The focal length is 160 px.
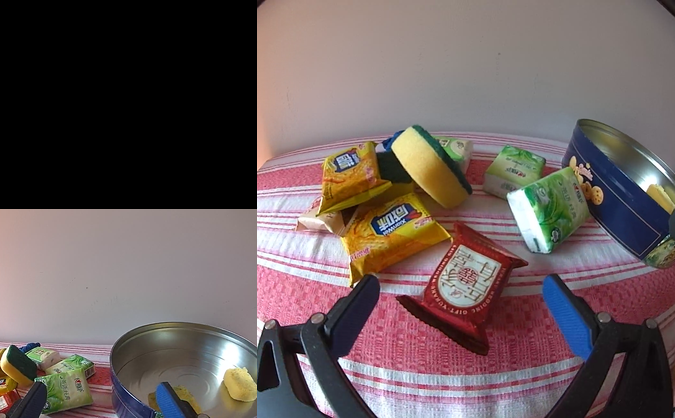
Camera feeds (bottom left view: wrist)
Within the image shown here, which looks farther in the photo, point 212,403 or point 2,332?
point 2,332

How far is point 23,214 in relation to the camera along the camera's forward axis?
309mm

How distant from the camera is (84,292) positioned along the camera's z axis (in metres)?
0.366

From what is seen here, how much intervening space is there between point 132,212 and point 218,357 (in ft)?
1.143

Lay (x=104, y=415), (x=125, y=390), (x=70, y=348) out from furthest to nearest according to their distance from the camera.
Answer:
(x=70, y=348) > (x=104, y=415) > (x=125, y=390)

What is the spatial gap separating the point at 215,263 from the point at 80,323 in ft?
1.160

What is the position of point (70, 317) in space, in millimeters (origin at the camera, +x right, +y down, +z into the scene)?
(-143, 8, 384)

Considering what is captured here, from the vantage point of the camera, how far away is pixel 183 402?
83 millimetres

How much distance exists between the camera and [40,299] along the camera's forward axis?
376 millimetres

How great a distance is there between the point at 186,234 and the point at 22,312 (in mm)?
457

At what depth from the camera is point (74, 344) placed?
1.282 feet

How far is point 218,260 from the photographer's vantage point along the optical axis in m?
0.322

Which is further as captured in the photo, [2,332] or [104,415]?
[2,332]

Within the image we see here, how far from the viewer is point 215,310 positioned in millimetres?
356

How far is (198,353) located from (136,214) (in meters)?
0.316

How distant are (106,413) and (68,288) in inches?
11.22

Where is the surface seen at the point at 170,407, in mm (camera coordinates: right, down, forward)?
(28, 55, 85)

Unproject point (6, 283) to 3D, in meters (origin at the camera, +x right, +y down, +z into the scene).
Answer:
(-0.335, -0.100, 0.366)

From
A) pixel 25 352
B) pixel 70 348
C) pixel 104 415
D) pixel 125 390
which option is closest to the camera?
pixel 125 390

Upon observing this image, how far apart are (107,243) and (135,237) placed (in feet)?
0.200

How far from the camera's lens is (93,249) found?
33.7 cm

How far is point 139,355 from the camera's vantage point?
0.299 m
